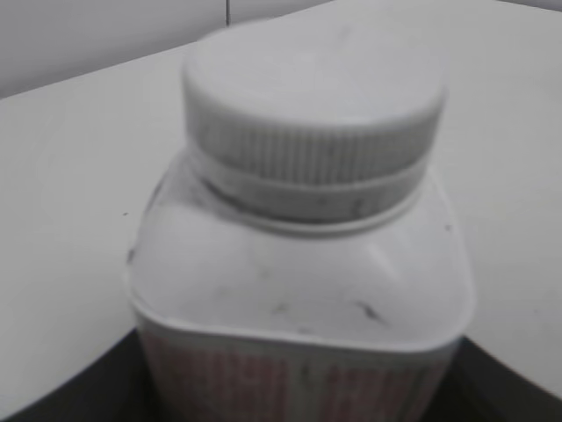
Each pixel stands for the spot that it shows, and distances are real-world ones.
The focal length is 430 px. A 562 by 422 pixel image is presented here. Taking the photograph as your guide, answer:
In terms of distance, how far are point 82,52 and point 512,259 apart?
368mm

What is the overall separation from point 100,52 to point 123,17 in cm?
3.8

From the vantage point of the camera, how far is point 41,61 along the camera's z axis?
358 millimetres

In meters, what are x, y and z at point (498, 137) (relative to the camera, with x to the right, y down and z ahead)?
(0.155, -0.044, 0.314)

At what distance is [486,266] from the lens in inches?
8.07

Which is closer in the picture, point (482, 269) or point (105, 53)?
point (482, 269)

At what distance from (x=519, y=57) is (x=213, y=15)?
1.103ft

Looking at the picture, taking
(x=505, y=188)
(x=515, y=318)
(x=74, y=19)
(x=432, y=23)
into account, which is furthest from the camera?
(x=432, y=23)

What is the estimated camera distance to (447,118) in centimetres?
32.2

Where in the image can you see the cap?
[311, 106]

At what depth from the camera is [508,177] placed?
0.898 feet

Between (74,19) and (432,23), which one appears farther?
(432,23)

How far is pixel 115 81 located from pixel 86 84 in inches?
0.82

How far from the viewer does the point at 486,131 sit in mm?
319

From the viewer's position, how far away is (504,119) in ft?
1.120

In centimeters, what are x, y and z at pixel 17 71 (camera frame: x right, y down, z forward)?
(-21.3, -10.2, 34.8)

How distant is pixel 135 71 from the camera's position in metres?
0.352

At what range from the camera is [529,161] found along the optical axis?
0.967ft
